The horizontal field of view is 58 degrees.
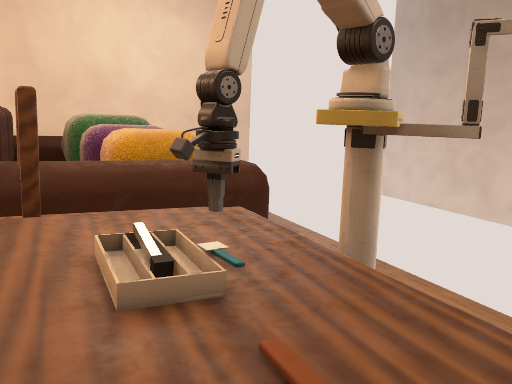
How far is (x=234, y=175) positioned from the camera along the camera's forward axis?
204.1 cm

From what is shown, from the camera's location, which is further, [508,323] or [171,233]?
[508,323]

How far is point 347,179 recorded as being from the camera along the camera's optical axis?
1.090 meters

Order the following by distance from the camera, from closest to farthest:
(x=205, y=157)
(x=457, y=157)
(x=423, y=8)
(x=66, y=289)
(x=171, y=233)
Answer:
(x=66, y=289)
(x=205, y=157)
(x=171, y=233)
(x=457, y=157)
(x=423, y=8)

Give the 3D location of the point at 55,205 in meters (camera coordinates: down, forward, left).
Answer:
(0.051, 1.722, 0.753)

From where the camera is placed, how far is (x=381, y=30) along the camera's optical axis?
0.907 metres

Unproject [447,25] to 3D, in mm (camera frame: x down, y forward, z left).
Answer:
(-1938, 5335, -2229)

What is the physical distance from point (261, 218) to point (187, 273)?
0.510m

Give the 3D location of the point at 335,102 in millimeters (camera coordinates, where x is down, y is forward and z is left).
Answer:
(-183, 938, -163)

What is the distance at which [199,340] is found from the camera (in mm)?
485

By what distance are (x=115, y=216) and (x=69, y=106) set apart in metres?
3.897

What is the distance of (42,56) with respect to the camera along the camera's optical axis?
171.83 inches

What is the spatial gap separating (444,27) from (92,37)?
3939mm

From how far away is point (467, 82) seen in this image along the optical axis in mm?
928

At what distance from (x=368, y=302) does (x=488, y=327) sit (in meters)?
0.142

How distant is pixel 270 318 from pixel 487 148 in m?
5.055

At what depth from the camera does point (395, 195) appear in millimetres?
6216

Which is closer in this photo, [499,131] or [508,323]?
[508,323]

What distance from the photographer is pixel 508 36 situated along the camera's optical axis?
4.652 metres

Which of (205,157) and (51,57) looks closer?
(205,157)

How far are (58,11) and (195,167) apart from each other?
4368 millimetres

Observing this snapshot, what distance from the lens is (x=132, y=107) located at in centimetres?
478.9

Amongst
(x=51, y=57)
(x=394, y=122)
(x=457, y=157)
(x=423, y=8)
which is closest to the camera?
(x=394, y=122)
